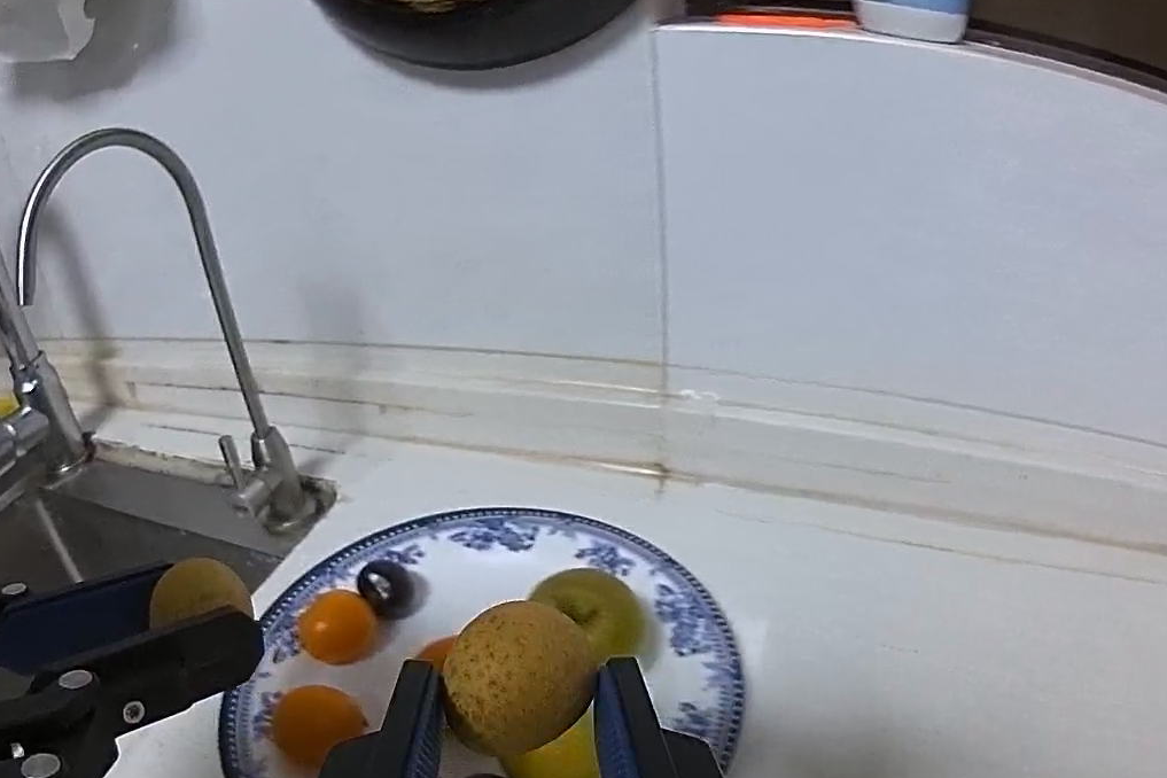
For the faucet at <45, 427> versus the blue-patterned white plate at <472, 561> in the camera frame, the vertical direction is up.
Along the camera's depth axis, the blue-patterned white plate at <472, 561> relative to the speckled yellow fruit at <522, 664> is farther.
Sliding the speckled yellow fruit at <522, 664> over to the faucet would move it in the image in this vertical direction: up.
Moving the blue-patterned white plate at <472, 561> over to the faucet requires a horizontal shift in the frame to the left.
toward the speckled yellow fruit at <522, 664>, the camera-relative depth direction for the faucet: closer
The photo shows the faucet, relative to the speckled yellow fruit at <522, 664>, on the left.
